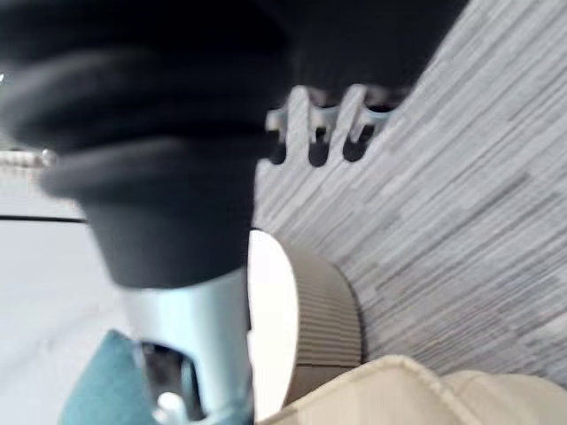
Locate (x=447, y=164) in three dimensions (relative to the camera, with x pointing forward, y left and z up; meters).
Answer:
(0.712, -0.457, 0.157)

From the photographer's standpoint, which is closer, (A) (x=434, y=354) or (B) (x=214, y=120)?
(B) (x=214, y=120)

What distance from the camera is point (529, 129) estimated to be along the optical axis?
0.592 meters

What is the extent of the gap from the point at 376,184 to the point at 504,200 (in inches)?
13.36

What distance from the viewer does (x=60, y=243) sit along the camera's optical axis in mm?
1030

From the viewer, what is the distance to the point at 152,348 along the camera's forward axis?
6.3 cm

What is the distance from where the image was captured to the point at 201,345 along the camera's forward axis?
0.064 meters

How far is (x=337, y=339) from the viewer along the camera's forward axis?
0.669 metres

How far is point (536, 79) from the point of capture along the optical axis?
60.1 centimetres

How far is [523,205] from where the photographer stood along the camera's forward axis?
568 mm

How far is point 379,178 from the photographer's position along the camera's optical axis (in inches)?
34.11

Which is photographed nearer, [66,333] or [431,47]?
[431,47]

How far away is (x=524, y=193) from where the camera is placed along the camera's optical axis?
1.871 feet

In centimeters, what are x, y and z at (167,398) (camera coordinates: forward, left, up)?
(6.7, 2.8, -4.5)

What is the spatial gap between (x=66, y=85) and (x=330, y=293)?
2.493 feet

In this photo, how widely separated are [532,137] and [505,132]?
5.8 centimetres

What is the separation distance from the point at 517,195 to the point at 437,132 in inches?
10.80

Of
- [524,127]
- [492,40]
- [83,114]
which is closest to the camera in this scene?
[83,114]

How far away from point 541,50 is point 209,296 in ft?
3.078

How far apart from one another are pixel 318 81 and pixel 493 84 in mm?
871

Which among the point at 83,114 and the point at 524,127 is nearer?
the point at 83,114

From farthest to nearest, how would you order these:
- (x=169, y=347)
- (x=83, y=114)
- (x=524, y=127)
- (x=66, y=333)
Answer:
(x=66, y=333) → (x=524, y=127) → (x=169, y=347) → (x=83, y=114)

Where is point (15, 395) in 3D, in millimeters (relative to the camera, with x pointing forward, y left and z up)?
(650, 665, -440)
